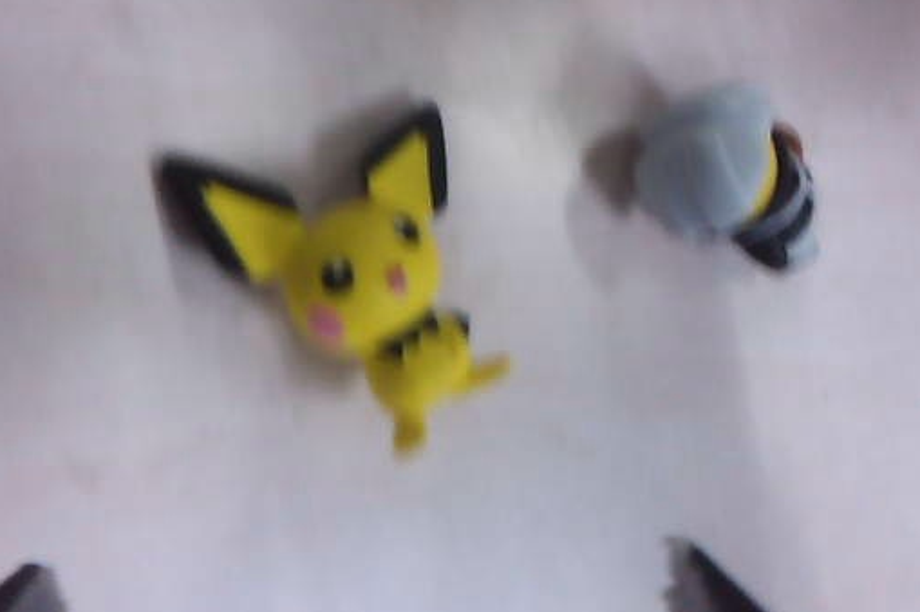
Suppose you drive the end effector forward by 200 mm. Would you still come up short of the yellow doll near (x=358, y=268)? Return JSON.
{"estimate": false}
